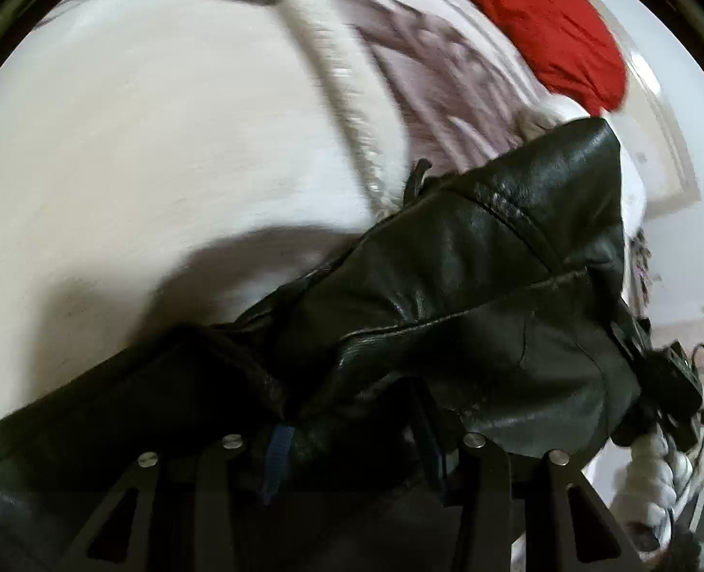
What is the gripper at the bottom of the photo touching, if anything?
It appears to be touching the dark, leather-like garment.

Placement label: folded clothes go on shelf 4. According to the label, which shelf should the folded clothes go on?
The folded clothes should go on shelf 4.

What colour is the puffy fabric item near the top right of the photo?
It is red.

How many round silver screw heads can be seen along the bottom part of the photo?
Four.

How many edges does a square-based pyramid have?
A square-based pyramid has eight edges.

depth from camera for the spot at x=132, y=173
Estimated at 10.1cm.

